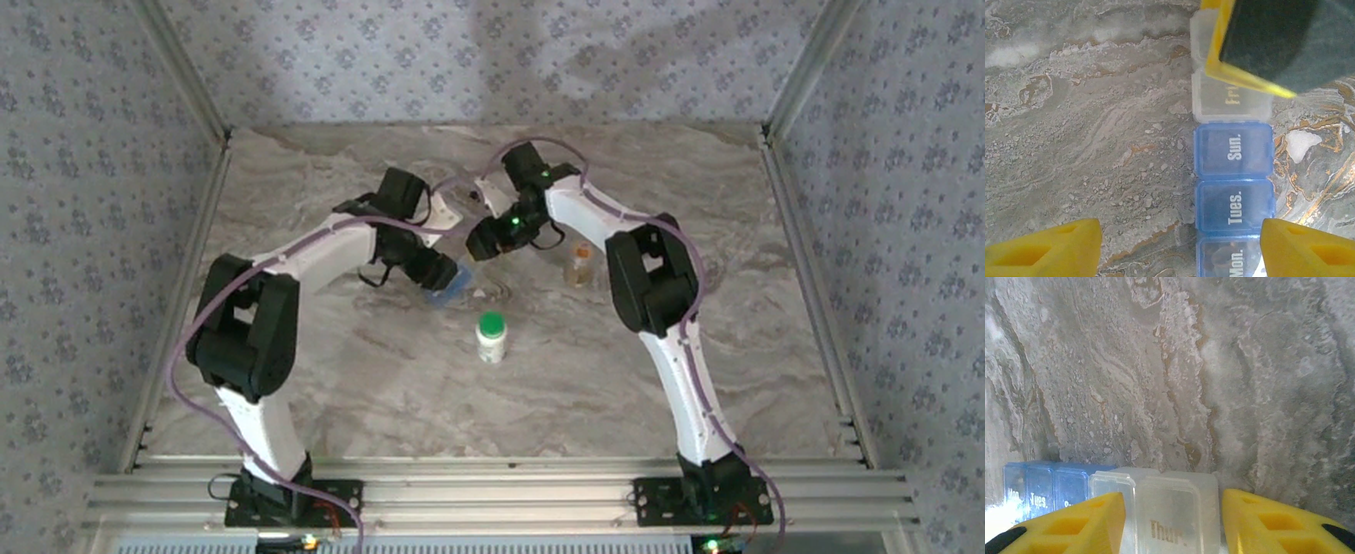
How much is the distance from the pill organiser at [1232, 149] to the spot at pixel [1282, 174]? Answer: 0.044 m
Compare the depth of the spot at pixel [1094, 272] and the pill organiser at [1232, 149]; which is closer to the camera? Answer: the spot at pixel [1094, 272]
Let me know the depth of the spot at pixel [1120, 172]. Answer: 0.146 m
